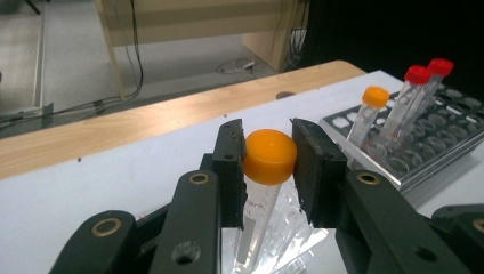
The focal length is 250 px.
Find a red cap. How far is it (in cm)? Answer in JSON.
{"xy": [419, 73], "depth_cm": 24.4}
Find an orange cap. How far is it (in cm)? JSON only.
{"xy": [376, 95], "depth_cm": 22.0}
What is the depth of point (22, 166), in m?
0.305
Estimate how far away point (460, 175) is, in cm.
33.3
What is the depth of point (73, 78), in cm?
169.3
